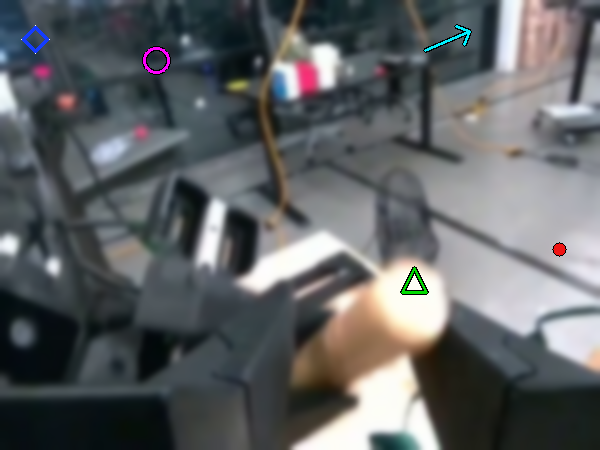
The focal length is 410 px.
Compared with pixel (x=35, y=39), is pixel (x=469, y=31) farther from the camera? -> Yep
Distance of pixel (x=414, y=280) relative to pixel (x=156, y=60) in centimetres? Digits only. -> 399
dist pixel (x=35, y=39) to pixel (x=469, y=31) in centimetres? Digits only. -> 507
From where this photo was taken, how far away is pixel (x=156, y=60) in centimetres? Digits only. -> 358
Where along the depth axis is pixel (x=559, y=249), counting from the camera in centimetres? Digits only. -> 202
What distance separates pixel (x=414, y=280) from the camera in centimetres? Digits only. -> 8
